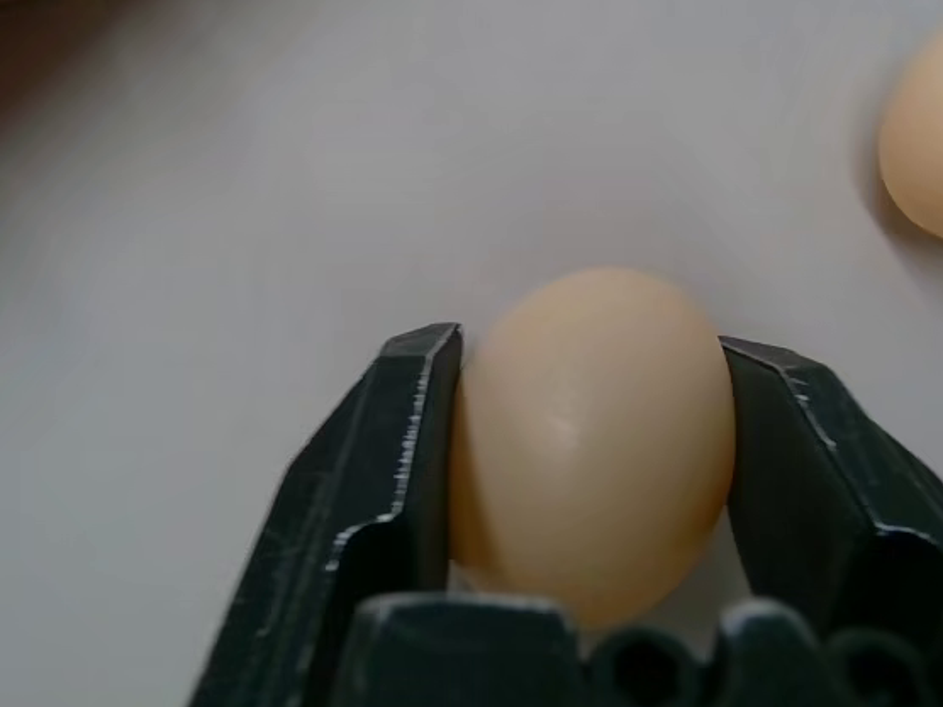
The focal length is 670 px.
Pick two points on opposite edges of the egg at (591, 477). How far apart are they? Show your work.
Actual size: about 4.5 cm
Edge pixels: (591, 270), (591, 628)
Apparent size = 628 - 270 = 358 px
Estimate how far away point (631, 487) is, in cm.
7.5
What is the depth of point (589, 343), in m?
0.081
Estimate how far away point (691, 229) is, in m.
0.120
